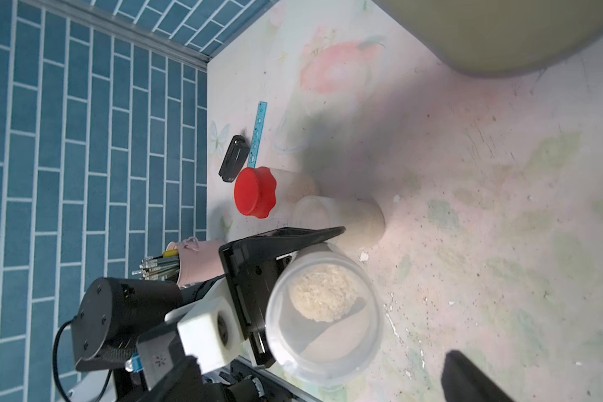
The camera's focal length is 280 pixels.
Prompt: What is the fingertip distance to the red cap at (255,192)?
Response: 31.9 cm

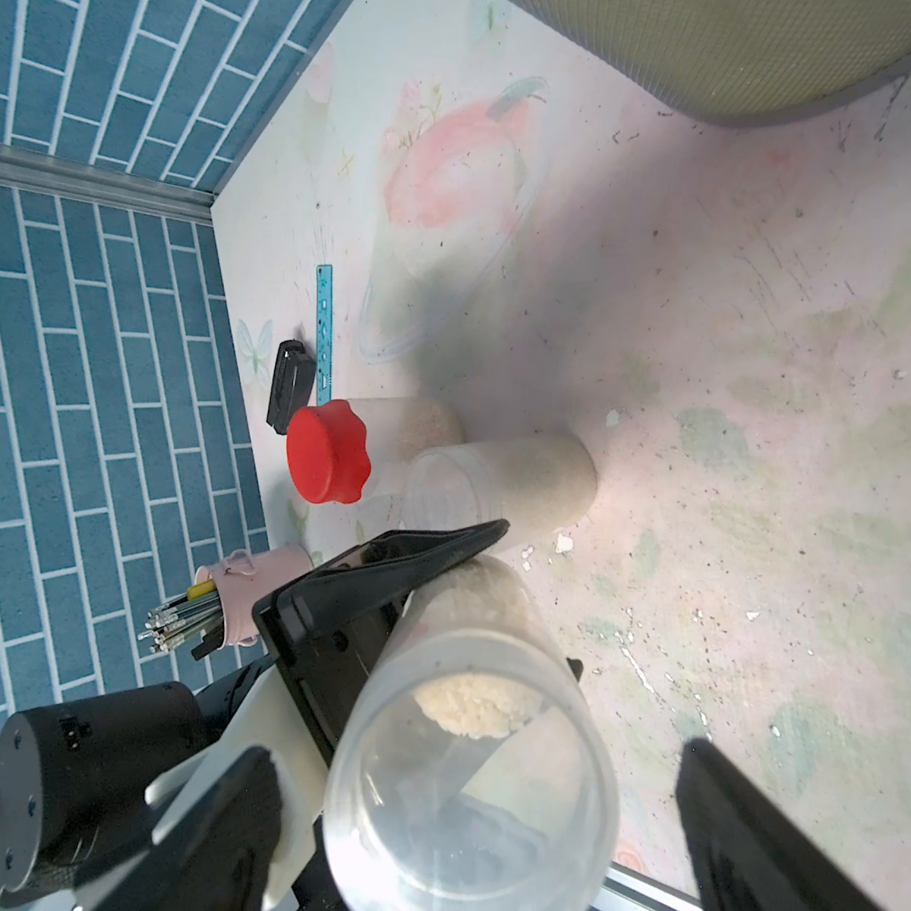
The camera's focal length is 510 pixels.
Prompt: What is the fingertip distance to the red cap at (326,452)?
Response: 28.1 cm

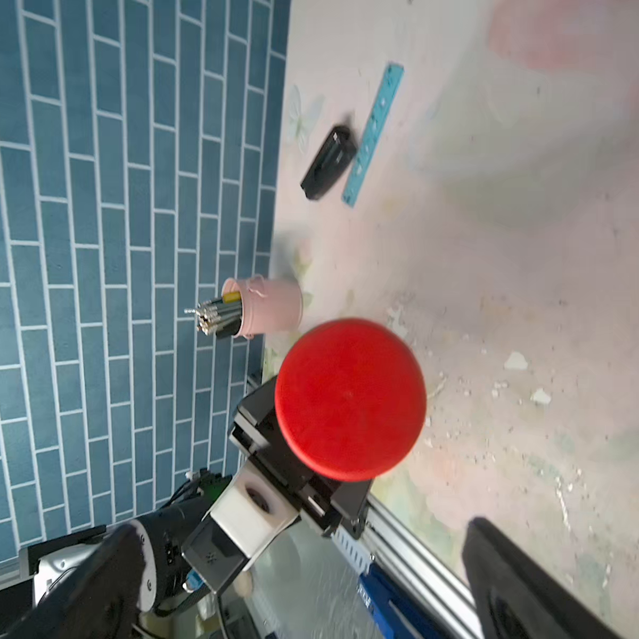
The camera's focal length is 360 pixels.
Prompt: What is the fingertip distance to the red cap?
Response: 6.0 cm

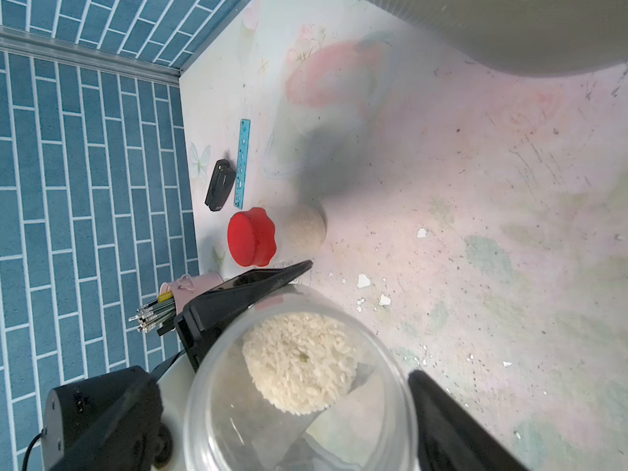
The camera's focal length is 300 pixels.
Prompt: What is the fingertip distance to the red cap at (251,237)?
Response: 26.6 cm

